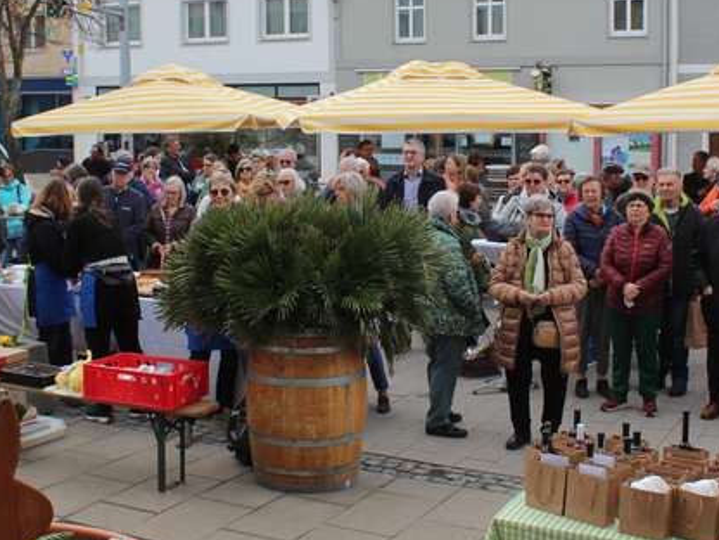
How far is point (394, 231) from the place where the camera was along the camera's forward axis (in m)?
6.51

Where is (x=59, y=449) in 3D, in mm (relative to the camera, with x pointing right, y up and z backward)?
(-1959, -1168, -7813)

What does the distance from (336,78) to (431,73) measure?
22.4 m

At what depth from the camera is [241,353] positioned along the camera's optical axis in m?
7.76

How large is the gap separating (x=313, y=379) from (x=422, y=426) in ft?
6.91

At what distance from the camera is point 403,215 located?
6653 millimetres

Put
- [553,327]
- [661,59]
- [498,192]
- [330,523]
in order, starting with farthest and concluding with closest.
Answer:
[661,59]
[498,192]
[553,327]
[330,523]

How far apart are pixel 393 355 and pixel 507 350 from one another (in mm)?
1046

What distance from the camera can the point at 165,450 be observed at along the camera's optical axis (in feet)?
23.2

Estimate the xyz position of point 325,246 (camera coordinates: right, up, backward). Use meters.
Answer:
(-0.18, 0.12, -6.40)

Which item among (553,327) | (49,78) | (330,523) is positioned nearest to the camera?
(330,523)

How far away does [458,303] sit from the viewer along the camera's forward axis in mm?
7736

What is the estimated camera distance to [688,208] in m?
8.80

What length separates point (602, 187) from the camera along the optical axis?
1033 cm

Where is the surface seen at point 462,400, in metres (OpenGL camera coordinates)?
(0.79, -1.01, -9.28)

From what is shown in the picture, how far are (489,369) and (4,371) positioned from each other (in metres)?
4.32

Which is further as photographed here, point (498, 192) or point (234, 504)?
point (498, 192)

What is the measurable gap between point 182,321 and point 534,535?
2.75m

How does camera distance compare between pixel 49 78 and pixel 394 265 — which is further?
pixel 49 78

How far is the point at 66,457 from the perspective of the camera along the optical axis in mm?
7608

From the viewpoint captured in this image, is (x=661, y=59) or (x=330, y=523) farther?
(x=661, y=59)

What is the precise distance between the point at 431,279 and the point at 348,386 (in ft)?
2.47

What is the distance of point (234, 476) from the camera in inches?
281
